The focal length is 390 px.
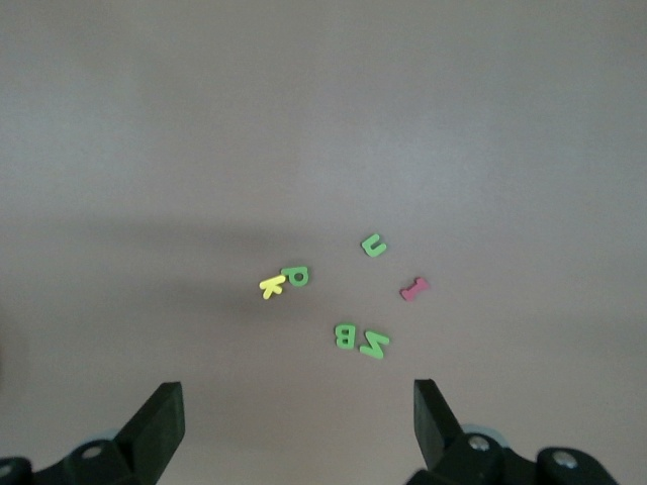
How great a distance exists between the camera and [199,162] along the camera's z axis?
18.53 inches

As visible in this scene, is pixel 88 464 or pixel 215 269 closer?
pixel 88 464

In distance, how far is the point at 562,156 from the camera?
0.46 m

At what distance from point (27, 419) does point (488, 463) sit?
2.060 feet

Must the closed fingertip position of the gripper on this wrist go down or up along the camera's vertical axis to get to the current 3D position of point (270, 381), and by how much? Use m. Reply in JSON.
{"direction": "down", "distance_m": 0.117}

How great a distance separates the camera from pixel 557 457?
0.10 m

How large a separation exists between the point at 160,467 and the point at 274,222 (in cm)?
36.8

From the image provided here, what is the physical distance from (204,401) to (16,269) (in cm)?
29.1

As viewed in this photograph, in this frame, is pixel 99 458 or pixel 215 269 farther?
pixel 215 269

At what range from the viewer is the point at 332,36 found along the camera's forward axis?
0.45 metres

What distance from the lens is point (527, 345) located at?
492mm

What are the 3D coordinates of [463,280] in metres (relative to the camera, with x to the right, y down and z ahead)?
(0.171, 0.045, 0.483)

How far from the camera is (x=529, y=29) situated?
44.6 centimetres

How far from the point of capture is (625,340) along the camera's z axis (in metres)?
0.49

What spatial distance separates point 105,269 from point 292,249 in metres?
0.24

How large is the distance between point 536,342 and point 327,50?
44.1 centimetres

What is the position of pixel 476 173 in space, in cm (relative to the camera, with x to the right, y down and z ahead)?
(18.1, -8.5, 46.8)

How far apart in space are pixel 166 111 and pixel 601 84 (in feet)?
1.68

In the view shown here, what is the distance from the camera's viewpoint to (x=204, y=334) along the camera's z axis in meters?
0.50

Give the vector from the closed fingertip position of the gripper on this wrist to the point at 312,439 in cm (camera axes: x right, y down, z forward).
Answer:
(-0.6, 19.7, 34.8)

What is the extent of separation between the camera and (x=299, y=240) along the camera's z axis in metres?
0.48

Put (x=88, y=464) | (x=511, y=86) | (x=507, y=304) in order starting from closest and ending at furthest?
(x=88, y=464), (x=511, y=86), (x=507, y=304)

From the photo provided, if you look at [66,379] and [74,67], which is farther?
[66,379]

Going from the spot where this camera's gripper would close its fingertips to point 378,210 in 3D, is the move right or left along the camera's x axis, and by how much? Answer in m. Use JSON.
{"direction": "right", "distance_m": 0.075}

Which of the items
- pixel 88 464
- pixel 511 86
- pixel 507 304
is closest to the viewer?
pixel 88 464

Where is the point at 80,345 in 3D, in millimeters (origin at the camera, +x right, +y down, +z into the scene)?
(-316, 130, 500)

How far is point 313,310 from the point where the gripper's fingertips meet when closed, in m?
0.33
